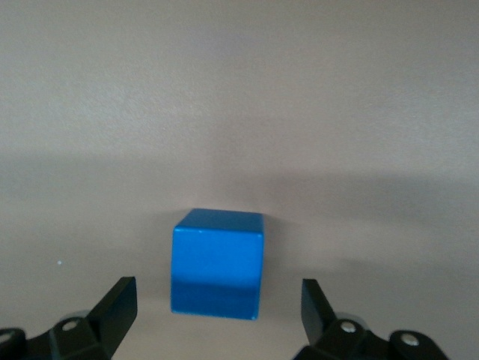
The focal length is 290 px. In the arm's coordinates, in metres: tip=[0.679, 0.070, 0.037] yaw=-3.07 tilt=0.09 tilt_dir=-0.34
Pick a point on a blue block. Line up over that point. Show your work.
Blue block: at (218, 262)
Spot straight below the gripper: (222, 286)
Error right in the image ~ -0.001 m
Error up in the image ~ 0.016 m
Image right, in the arm's axes = (cos(yaw), sin(yaw)) = (cos(-3.07), sin(-3.07)) = (-0.997, -0.072)
Image up, in the arm's axes = (-sin(yaw), cos(yaw)) = (0.072, -0.997)
Move = error right * image right + error up * image up = -0.001 * (-0.997, -0.072) + 0.016 * (0.072, -0.997) = (0.002, -0.016) m
Target = tip + move = (0.679, 0.070) + (0.002, -0.016) = (0.681, 0.054) m
Distance to move = sqrt(0.002**2 + (-0.016)**2) = 0.016 m
Lined up already (within 0.02 m)? 0.016 < 0.02, so yes
